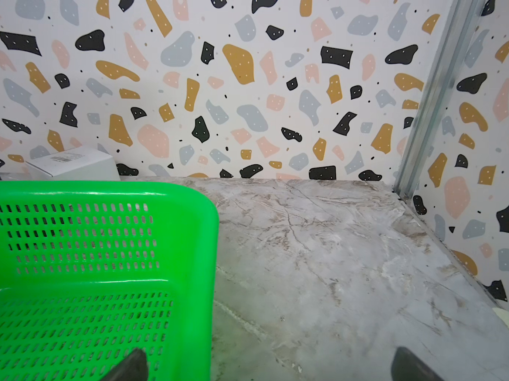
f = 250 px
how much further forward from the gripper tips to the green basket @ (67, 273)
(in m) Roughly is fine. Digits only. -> 0.14
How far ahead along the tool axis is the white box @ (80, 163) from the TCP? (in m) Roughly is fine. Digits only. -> 0.33
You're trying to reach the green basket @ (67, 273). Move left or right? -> left
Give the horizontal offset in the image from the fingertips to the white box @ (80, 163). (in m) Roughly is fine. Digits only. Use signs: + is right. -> -0.30
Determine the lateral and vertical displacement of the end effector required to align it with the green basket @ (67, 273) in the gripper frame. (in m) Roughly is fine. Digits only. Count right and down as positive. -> [-0.20, 0.07]
